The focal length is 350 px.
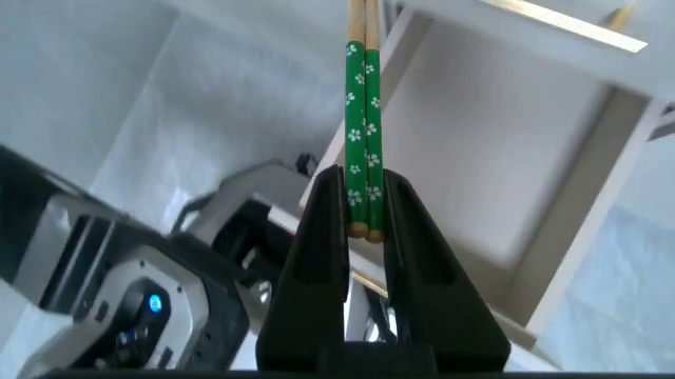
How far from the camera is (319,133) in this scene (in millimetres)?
1014

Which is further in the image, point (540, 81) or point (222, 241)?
point (222, 241)

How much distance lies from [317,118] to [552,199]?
26.06 inches

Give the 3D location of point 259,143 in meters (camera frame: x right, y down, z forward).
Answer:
(-0.233, -0.137, 1.056)

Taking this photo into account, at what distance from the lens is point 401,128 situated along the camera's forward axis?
60.6cm

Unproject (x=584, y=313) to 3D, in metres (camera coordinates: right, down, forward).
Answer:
(0.587, 0.296, 0.805)

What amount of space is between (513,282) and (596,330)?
454 millimetres

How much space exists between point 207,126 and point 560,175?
976 mm

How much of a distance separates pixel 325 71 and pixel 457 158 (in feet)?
1.91

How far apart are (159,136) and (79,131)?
0.744ft

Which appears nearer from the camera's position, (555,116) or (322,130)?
(555,116)

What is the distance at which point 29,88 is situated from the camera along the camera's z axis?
0.90 m

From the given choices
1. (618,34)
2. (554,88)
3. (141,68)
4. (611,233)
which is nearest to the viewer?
(618,34)

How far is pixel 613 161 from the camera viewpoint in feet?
1.35

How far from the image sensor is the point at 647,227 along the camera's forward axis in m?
0.79

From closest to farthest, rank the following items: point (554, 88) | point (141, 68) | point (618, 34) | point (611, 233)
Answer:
point (618, 34)
point (554, 88)
point (611, 233)
point (141, 68)

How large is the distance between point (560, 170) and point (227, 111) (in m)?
0.92

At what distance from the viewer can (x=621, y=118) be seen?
1.439 ft

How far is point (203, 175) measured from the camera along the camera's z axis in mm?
1113

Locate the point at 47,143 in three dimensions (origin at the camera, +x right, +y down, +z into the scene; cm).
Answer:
(-85.5, -13.3, 101.2)

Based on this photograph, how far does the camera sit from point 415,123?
601 millimetres

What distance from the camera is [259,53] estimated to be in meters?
1.08

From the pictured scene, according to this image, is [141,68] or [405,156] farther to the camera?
[141,68]
